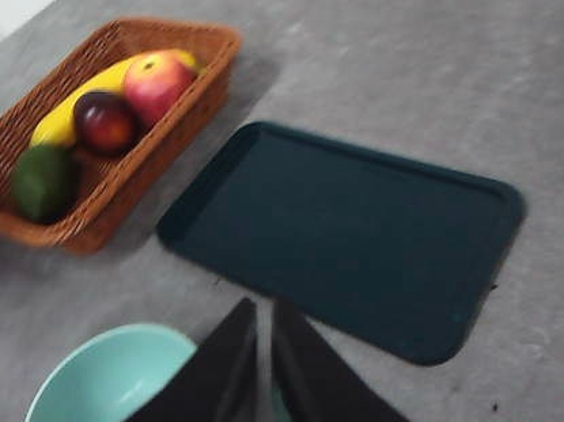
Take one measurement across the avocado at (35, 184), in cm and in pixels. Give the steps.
Real size: about 5.7 cm
Endpoints: (10, 184), (76, 184)
Size in the image = 76 - 10 = 66 px
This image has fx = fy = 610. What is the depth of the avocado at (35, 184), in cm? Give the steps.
Depth = focal length * real size / size in the image = 610 * 5.7 / 66 = 52.7 cm
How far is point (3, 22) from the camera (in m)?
1.339
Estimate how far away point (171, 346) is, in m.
0.396
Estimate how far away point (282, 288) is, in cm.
45.9
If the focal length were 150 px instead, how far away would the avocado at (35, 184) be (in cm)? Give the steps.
Depth = focal length * real size / size in the image = 150 * 5.7 / 66 = 13.0 cm
